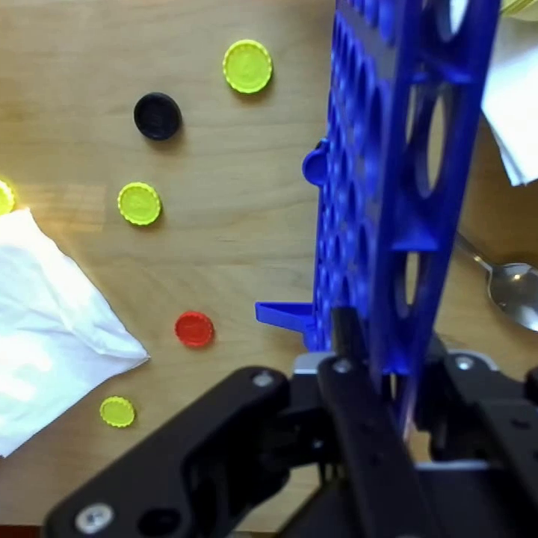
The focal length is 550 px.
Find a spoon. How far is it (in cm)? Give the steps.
Pixel: (526, 297)
Edge pixels: (494, 302), (523, 263)
Span in the image = sqrt((523 - 494)^2 + (302 - 263)^2) = 49 px
Physical span ≈ 3.5 cm
Distance = focal length * physical span / span in the image = 550 * 3.5 / 49 = 39.3 cm
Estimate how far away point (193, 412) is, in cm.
10.7
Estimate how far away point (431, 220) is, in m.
0.12
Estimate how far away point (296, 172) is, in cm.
39.0
